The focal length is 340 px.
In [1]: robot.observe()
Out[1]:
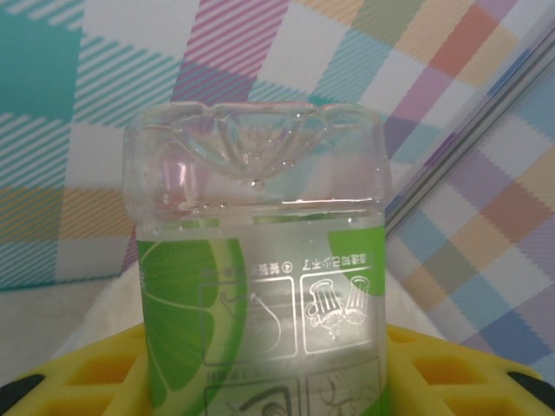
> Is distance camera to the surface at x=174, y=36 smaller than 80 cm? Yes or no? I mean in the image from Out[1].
Yes
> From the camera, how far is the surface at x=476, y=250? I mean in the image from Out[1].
It's roughly 70.2 cm from the lens.
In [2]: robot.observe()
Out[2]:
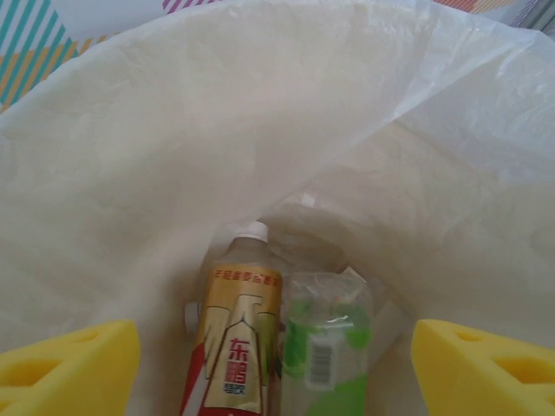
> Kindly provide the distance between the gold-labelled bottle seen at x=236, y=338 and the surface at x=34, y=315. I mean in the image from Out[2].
Around 14.9 cm.
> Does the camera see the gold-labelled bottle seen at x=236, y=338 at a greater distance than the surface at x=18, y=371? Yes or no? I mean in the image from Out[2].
Yes
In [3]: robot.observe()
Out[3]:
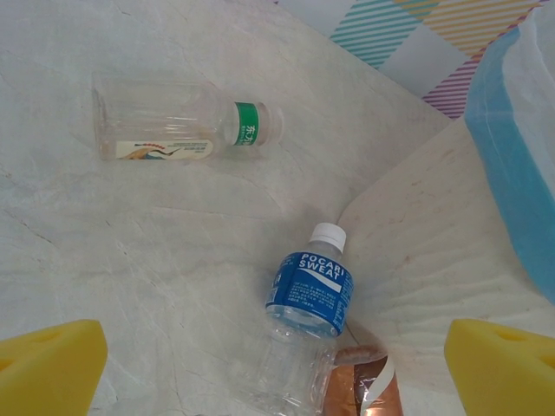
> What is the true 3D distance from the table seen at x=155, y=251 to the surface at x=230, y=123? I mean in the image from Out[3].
About 12.7 cm apart.
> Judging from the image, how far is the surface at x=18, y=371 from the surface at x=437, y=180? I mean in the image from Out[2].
Approximately 21.1 cm.
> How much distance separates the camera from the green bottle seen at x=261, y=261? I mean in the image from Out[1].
Close to 5.7 cm.
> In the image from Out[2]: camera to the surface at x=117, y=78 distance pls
Depth: 13.7 cm.
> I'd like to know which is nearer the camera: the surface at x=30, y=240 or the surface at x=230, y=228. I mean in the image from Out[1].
The closer one is the surface at x=230, y=228.
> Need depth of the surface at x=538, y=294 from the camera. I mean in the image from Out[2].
Approximately 17.9 cm.
